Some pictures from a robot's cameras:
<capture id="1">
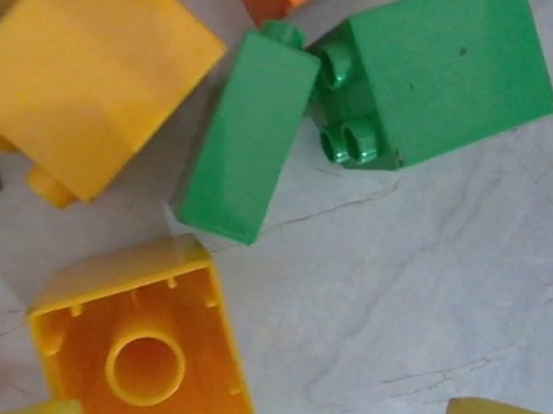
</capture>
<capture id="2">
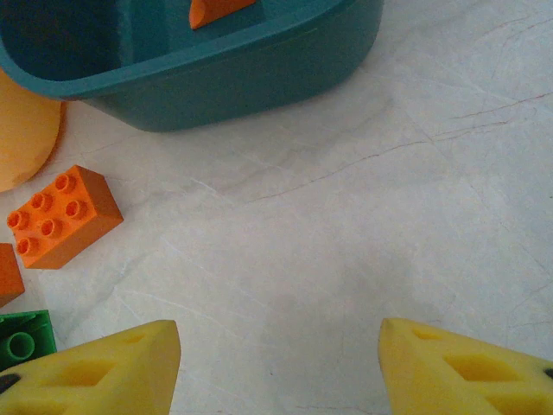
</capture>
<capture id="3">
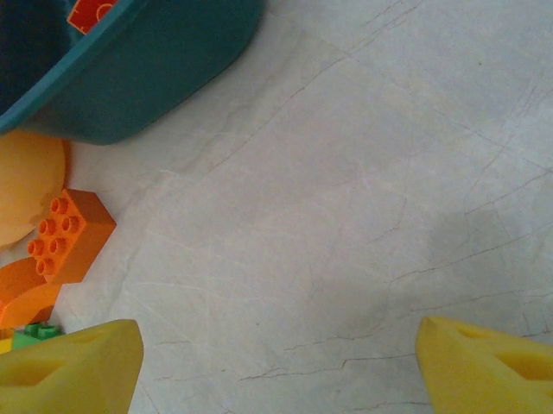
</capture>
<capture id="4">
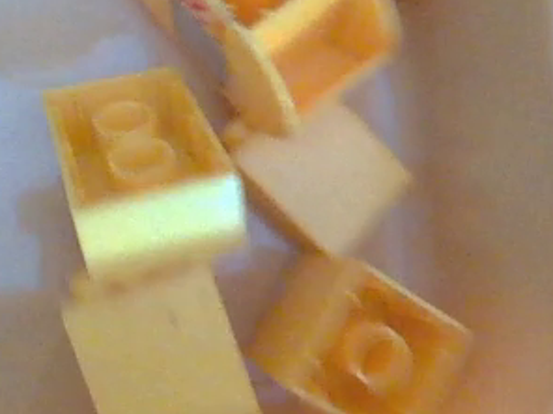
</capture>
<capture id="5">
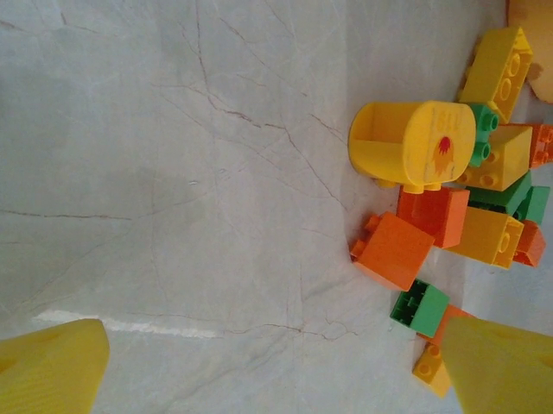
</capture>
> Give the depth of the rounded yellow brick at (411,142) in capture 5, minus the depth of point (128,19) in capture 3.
32 mm.
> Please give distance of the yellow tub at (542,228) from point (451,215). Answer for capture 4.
34 mm.
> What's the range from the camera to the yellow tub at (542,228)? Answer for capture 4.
169 mm.
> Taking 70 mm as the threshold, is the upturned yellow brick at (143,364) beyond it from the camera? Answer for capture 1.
Yes.
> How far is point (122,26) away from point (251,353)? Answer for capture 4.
88 mm.
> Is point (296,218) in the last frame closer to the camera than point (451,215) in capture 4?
Yes.
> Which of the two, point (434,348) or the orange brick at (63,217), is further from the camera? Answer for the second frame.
The orange brick at (63,217).
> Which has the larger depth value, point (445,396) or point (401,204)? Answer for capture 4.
Point (401,204).
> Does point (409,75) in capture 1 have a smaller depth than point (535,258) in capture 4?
Yes.
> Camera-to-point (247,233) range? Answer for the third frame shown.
154 mm.
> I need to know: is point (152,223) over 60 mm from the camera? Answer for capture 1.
Yes.
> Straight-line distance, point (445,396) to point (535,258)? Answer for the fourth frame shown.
40 mm.
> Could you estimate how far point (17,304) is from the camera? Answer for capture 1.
130 mm.
